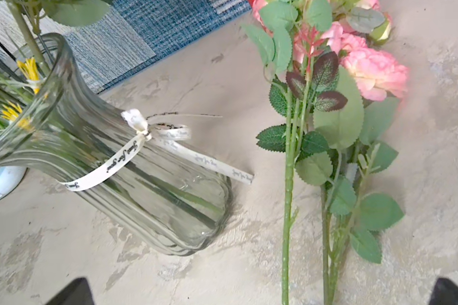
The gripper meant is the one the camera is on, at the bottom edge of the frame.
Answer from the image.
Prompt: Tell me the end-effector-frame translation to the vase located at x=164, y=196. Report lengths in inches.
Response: 3.9 in to the left, 3.9 in down and 6.6 in forward

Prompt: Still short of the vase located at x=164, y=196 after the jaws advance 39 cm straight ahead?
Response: No

